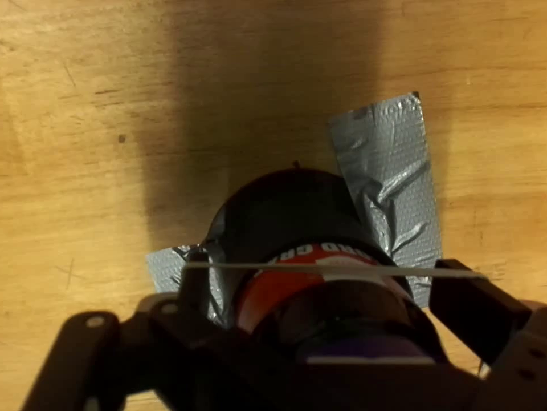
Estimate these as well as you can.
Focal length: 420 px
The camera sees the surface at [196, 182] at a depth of 221 millimetres.
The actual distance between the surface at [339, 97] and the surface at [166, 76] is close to 88 millimetres.
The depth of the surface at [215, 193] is 224 millimetres.
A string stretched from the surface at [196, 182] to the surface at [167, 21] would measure 80 millimetres.
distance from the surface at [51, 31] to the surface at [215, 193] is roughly 112 millimetres
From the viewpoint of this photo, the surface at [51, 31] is 194 millimetres away.
